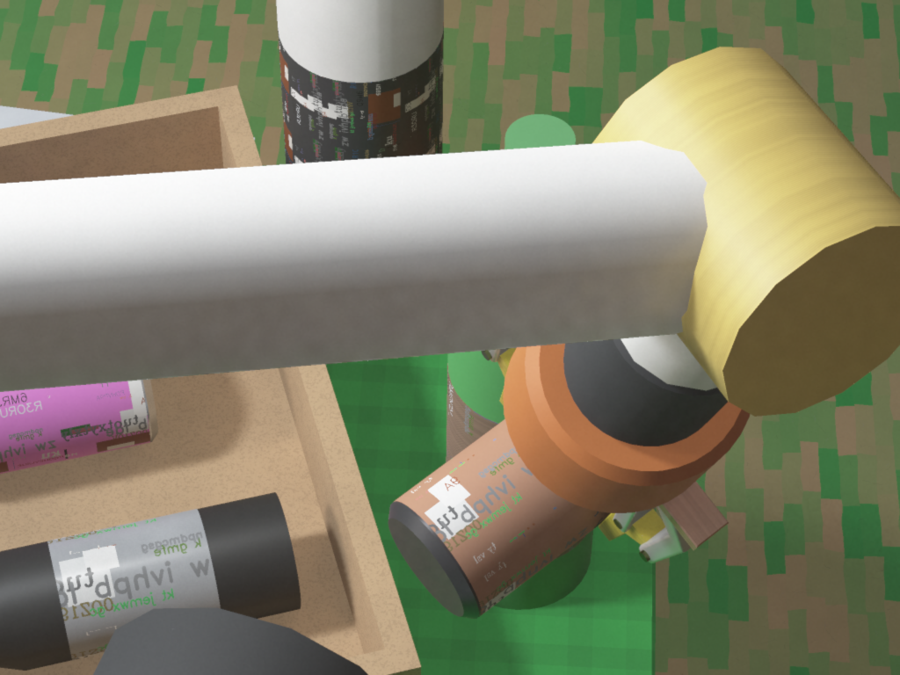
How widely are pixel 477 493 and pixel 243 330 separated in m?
0.30

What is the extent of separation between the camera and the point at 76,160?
4.486 ft

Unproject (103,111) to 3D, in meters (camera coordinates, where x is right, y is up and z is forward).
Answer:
(-0.194, 0.127, 1.362)

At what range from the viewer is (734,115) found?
63.3 centimetres

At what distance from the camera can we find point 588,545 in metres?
1.24

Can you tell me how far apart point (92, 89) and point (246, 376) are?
1.26 meters

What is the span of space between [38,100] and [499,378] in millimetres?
1518

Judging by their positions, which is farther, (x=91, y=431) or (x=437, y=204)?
(x=91, y=431)

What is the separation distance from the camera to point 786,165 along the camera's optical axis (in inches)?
24.48

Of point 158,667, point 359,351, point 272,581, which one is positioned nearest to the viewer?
point 158,667

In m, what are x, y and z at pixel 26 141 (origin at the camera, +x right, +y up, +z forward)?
(-0.234, 0.108, 1.346)

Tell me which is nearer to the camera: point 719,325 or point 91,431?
point 719,325

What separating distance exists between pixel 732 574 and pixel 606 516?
1264mm

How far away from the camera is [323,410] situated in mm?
1226

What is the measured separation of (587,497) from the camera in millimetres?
807

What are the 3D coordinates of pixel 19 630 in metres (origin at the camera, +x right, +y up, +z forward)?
(-0.207, -0.141, 1.169)

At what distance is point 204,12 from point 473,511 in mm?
1802

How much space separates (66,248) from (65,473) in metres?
0.71

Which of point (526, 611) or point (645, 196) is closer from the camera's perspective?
point (645, 196)

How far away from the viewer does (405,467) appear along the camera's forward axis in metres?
1.30

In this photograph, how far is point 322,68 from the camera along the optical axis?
4.144 feet

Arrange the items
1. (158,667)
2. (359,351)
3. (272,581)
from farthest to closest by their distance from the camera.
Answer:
1. (272,581)
2. (359,351)
3. (158,667)

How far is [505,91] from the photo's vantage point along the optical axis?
8.339 feet
